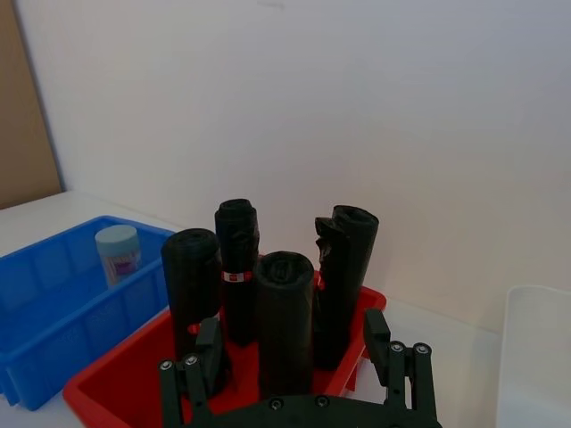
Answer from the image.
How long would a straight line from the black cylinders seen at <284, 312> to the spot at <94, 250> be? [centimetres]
Straight line: 40.6 centimetres.
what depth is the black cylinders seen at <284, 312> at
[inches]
Its depth is about 8.9 inches.
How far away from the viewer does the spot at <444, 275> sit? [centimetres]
Estimated at 42.9 centimetres.
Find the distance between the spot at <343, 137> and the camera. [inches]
17.1 inches from the camera.
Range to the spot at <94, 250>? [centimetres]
It's roughly 51.9 centimetres from the lens.
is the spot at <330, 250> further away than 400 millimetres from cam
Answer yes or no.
no
